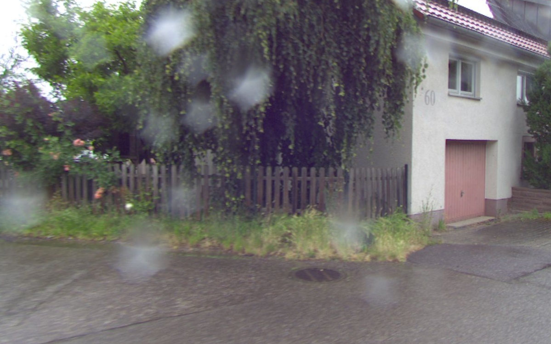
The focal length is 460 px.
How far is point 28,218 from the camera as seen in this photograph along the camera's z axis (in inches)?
350

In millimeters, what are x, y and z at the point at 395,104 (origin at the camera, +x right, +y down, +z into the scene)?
(2010, -1083, 7529)

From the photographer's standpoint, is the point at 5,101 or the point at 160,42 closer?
the point at 160,42

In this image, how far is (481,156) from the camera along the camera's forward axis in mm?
11303

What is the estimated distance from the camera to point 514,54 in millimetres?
10969

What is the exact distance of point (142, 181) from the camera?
9101 mm

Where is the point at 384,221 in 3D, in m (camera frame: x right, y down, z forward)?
(1.79, 0.78, 7.47)

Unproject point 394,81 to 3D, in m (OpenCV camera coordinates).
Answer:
(1.94, -1.43, 7.31)

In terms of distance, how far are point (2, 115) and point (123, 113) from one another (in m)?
2.44

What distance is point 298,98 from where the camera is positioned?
330 inches

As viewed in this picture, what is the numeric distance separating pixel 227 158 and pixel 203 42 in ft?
7.45

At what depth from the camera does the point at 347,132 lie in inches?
336

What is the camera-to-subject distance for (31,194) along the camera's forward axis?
9647 millimetres

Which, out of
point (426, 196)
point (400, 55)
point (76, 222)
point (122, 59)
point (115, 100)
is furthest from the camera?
point (122, 59)

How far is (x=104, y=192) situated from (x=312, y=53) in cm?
503

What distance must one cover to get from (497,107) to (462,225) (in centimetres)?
315

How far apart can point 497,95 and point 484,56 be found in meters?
1.10

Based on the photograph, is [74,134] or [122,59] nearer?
[74,134]

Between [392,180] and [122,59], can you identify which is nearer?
[392,180]

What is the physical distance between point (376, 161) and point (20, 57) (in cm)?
874

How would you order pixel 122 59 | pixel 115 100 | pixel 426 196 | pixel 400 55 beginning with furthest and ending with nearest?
pixel 122 59 > pixel 115 100 > pixel 426 196 > pixel 400 55

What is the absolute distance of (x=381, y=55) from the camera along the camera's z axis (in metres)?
6.51

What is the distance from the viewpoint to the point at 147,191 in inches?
345
